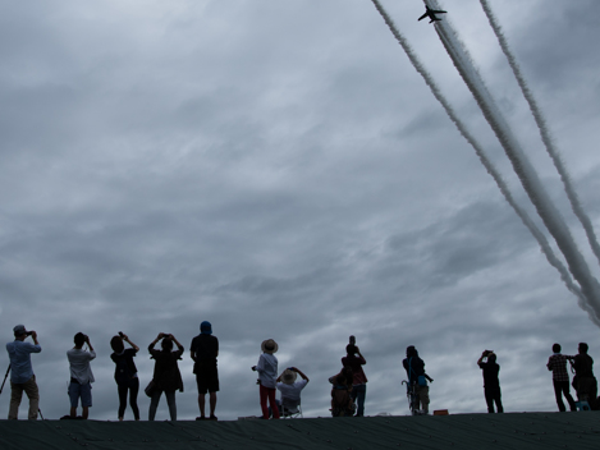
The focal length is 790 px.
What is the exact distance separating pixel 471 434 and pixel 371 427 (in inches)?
77.7

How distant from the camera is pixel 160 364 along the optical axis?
14073 mm

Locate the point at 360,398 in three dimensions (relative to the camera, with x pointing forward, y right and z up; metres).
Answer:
(17.23, 1.19, -3.60)

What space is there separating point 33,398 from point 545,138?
32.3 metres

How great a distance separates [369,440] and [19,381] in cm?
593

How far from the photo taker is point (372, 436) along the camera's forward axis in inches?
564

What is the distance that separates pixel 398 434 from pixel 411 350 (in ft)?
13.8

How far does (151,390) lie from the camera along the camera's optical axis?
14.0 m

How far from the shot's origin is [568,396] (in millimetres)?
20610

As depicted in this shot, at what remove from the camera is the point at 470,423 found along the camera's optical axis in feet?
54.2

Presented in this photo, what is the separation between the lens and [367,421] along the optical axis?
15.5 meters

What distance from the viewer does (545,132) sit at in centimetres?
3979

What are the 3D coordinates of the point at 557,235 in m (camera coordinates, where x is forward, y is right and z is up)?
(41.51, 12.64, -0.44)

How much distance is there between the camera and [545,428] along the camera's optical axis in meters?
17.0

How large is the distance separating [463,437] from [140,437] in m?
6.15

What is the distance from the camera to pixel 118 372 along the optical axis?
1381 cm

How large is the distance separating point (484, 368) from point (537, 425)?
7.32ft

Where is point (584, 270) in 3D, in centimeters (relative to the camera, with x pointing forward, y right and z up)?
(4282, 1429, -220)
